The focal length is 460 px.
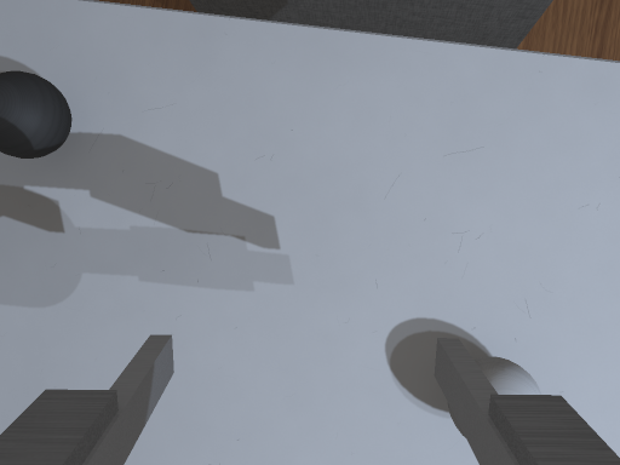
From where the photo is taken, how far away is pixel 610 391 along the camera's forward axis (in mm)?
218

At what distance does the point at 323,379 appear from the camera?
9.16 inches

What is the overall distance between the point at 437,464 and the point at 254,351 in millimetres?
105

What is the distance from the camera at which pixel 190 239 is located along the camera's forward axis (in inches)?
9.58

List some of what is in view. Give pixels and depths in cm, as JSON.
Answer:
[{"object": "ball", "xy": [32, 115], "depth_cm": 21.7}]

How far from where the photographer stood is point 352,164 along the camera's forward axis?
0.773ft

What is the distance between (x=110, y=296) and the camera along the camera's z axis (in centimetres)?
24.7

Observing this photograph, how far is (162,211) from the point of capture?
0.246 m

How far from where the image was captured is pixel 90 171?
25.1 cm

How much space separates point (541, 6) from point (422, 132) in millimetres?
711

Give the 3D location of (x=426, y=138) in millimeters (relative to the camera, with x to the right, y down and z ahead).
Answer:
(59, -47, 232)

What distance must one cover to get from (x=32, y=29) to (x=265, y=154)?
0.152 m

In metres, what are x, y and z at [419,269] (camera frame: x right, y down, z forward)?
(0.054, 0.018, 0.230)

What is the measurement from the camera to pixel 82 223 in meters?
0.250

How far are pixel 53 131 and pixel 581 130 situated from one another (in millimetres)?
258
